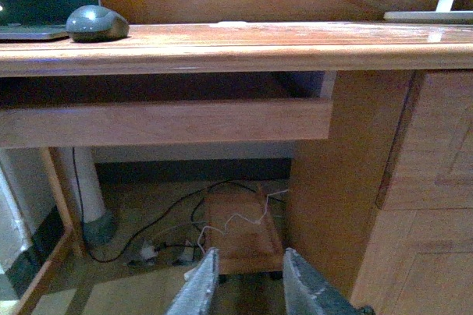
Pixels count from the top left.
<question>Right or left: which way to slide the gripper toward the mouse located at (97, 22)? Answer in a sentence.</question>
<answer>To line up with the mouse located at (97, 22), the gripper must shift left.</answer>
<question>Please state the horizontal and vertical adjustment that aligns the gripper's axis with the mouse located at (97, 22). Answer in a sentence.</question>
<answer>In the gripper's frame, pointing the fingers straight at the mouse located at (97, 22) calls for a shift of 164 millimeters left and 60 millimeters up.</answer>
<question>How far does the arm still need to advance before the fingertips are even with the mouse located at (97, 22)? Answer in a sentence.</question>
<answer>Along the tool axis, the mouse located at (97, 22) sits beyond the tool tip by 354 millimeters.</answer>
